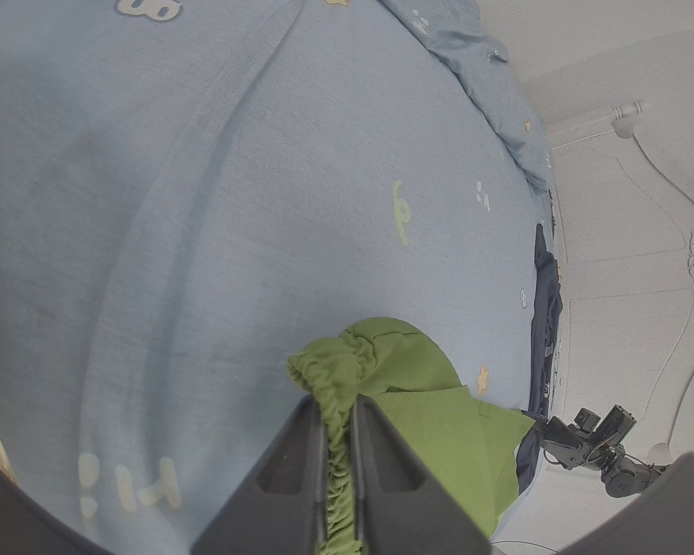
the point at (302, 68) depth estimate	0.142 meters
depth order the point at (555, 299) vs the point at (221, 451) - farther	the point at (555, 299)
depth of the point at (516, 192)	0.472 meters
viewer distance to the point at (504, 340)	0.333 meters
the point at (154, 440) depth	0.078 meters
distance between the point at (516, 192) and the point at (154, 440)	0.646 meters
